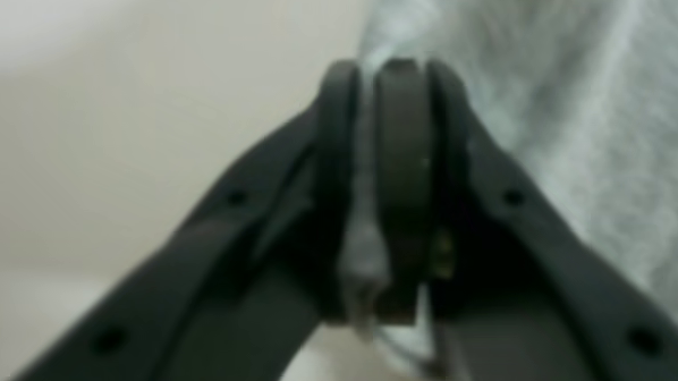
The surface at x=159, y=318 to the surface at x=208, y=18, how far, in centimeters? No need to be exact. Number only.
11
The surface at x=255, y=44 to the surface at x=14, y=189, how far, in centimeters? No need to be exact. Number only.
7
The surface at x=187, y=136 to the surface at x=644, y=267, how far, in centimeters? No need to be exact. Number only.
12
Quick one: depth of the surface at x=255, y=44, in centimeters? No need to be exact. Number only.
16
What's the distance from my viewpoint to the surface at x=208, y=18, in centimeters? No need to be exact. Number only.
16
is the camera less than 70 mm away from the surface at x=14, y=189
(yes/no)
No
